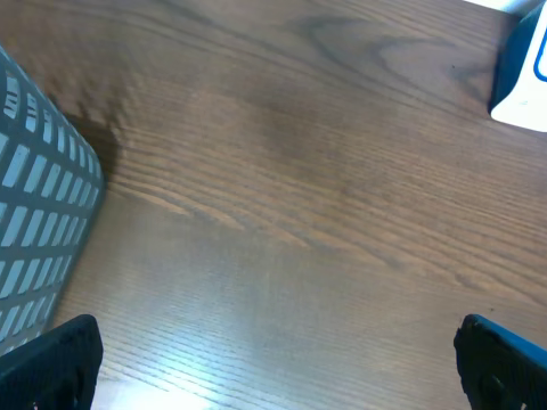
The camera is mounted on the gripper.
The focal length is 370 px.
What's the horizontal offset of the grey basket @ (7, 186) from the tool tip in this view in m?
left by 0.153 m
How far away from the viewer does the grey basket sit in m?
0.212 m
